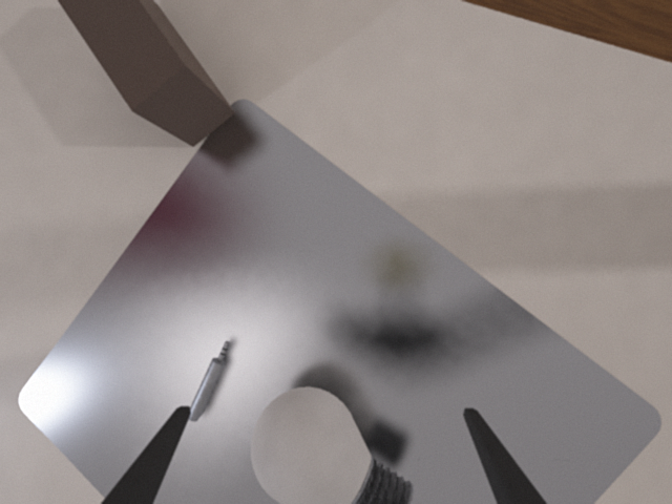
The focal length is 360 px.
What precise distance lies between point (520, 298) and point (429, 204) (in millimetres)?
76

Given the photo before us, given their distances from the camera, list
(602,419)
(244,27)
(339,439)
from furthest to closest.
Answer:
(244,27)
(602,419)
(339,439)

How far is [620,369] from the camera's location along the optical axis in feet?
0.658

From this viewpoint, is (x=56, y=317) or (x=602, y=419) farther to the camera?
(x=56, y=317)

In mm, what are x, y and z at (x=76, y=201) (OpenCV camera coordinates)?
(-187, -37, 261)

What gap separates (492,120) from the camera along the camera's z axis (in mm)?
216

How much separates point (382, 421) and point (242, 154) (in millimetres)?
191

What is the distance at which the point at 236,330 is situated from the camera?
0.237 m

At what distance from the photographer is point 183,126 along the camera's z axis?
0.223 m

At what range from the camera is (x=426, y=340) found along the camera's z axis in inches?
8.57

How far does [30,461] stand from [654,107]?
18.14 inches

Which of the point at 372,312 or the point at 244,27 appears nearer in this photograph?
the point at 372,312

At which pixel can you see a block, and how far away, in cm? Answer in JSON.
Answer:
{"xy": [150, 65], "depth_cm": 18.8}

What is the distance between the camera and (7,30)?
0.906 feet

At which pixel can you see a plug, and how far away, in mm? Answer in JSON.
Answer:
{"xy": [208, 384], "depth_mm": 229}

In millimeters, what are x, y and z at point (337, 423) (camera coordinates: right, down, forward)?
(1, 87, 184)

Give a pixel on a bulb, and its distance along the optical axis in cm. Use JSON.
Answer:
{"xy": [319, 455], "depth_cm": 17.2}

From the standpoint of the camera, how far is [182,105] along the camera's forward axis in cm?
20.7

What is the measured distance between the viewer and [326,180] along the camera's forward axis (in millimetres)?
231

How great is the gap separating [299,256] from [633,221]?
0.630 ft
